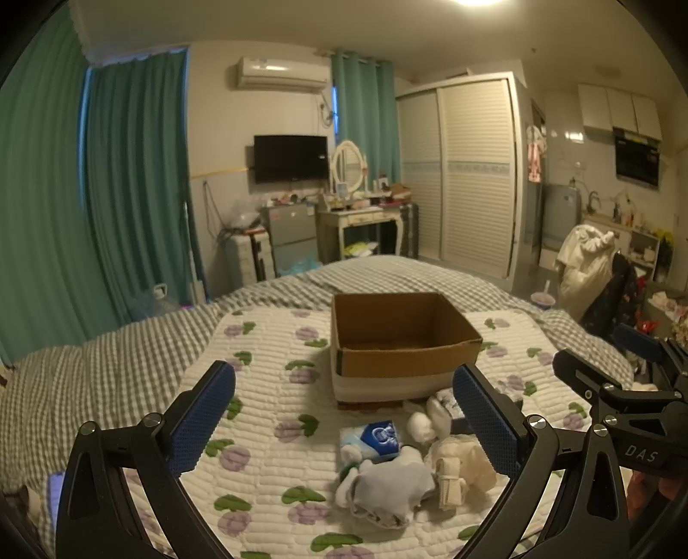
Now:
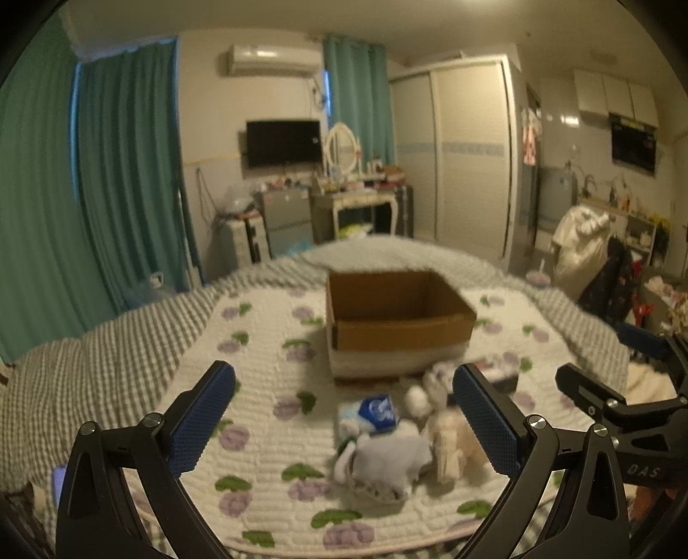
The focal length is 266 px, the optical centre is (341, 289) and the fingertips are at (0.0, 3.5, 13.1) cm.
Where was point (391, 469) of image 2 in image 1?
[393, 496]
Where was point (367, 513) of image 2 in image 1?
[368, 538]
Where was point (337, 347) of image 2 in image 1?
[341, 370]
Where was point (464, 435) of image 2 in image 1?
[467, 463]
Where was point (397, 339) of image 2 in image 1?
[402, 365]
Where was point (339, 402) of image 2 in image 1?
[342, 427]
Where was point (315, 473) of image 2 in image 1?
[316, 497]
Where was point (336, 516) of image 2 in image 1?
[337, 540]
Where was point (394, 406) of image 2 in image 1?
[398, 433]
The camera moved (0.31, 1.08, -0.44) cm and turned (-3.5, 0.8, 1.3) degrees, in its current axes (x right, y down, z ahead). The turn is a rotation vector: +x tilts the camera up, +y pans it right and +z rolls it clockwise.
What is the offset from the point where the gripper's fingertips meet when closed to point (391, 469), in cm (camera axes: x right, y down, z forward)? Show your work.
Match in image 1: (393, 496)
Lens distortion: too large to triangulate
Depth ≈ 20.5 cm
Right of the camera ≈ 4.7 cm
Down from the camera ≈ 16.9 cm
From the fingertips = (right, down, depth) − fingertips = (4.7, 16.9, 20.5) − (0.0, 3.5, 13.1) = (4.7, 13.4, 7.4) cm
Would closing now pinch that exact spot? no
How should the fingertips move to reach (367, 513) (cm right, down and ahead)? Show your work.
Match in image 1: (368, 538)
Lens distortion: too large to triangulate
Depth ≈ 19.7 cm
Right of the camera ≈ 2.7 cm
Down from the camera ≈ 22.7 cm
From the fingertips = (right, down, depth) − fingertips = (2.7, 22.7, 19.7) − (0.0, 3.5, 13.1) = (2.7, 19.2, 6.6) cm
Would closing now pinch that exact spot? no
